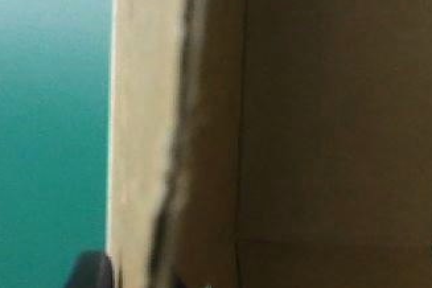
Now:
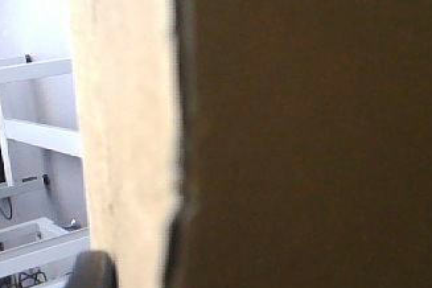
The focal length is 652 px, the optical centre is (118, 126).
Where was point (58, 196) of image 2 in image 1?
out of view
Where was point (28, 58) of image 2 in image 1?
out of view
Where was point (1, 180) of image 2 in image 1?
out of view
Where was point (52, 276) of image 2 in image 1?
out of view
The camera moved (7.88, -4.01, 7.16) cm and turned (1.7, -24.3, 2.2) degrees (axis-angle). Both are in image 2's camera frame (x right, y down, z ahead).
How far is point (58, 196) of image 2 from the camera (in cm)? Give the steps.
In image 1: out of view, so can't triangulate
Estimated depth ≈ 295.6 cm
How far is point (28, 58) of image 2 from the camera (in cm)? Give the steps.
In image 1: out of view, so can't triangulate
Estimated depth ≈ 306.2 cm
